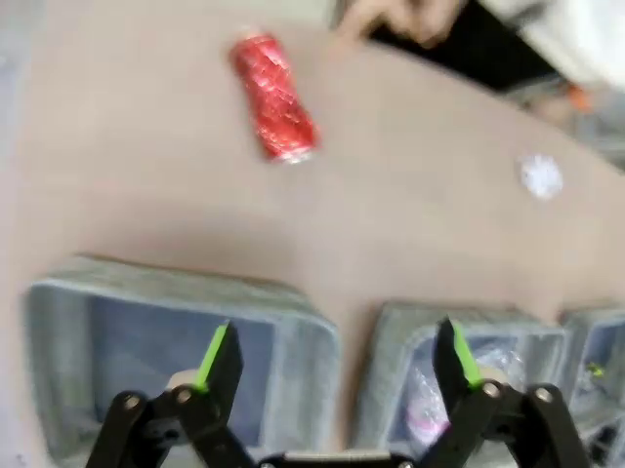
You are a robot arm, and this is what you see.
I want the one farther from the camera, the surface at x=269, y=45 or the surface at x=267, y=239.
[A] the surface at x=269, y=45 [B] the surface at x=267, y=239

[B] the surface at x=267, y=239

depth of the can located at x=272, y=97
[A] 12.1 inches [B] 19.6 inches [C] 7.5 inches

[A] 12.1 inches

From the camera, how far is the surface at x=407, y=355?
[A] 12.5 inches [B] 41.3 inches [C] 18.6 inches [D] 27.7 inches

[A] 12.5 inches

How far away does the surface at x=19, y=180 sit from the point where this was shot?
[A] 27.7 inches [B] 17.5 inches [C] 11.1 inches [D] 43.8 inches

[C] 11.1 inches

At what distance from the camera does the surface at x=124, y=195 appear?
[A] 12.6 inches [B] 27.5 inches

[A] 12.6 inches

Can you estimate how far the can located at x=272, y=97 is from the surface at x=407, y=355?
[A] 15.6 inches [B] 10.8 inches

[B] 10.8 inches

